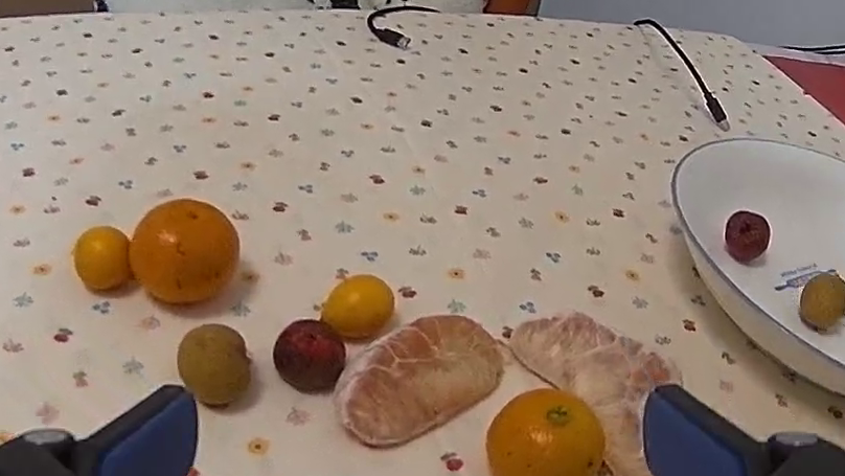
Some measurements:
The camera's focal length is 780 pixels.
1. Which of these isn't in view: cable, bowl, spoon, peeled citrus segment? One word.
Spoon
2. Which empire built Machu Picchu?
The Inca Empire built Machu Picchu.
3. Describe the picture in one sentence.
Assorted fruit and two peeled citrus segments sit on a patterned tablecloth, with a white bowl holding two more fruits on the right and black cables toward the back.
4. the dark red fruit seen at (311, 356) how wide
Side to side, the width of the dark red fruit seen at (311, 356) is about 1.0 inches.
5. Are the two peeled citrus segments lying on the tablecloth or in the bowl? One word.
Tablecloth
6. How much distance separates the camera from the brown-green fruit seen at (214, 363)?
The picture puts the brown-green fruit seen at (214, 363) at a depth of 9.9 inches.
